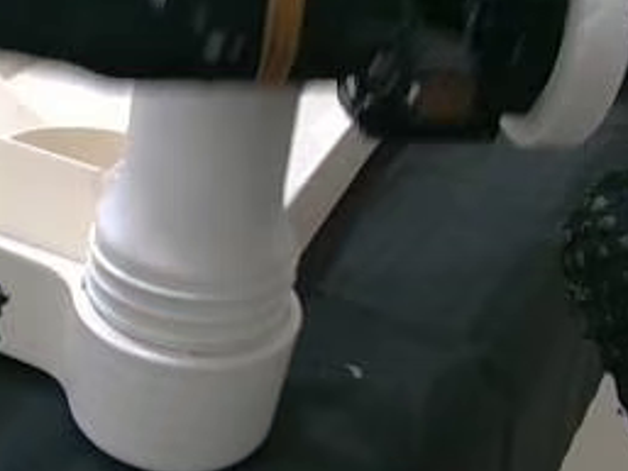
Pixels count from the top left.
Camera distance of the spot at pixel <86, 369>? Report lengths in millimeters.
The spot at pixel <86, 369> sits about 259 mm away.
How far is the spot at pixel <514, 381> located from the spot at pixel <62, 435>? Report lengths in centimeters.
Close to 16 cm.
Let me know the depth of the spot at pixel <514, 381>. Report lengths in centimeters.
Roughly 36 cm.
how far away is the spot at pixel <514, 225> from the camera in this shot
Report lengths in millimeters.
Approximately 429 mm.
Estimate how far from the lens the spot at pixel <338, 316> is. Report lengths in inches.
Close to 14 in.
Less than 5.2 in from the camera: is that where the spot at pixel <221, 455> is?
No
